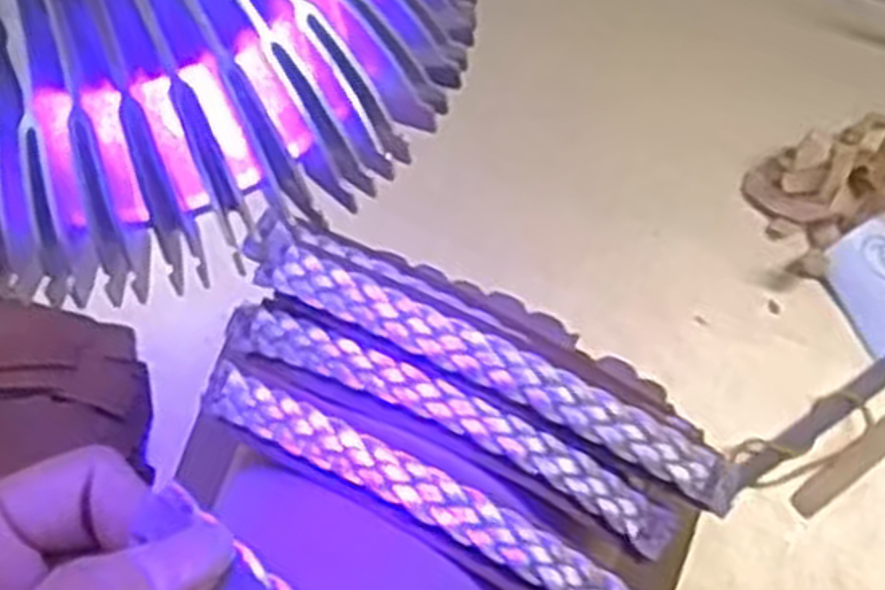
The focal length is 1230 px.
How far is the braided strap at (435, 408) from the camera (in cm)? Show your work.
Edge pixels: (239, 311), (674, 535)
Actual span ≈ 12.4 cm
Span in the image = √((674 - 239)² + (535 - 311)²) = 489 px
Distance = focal length × actual span / span in the image = 1230 × 12.4 / 489 = 31.2 cm
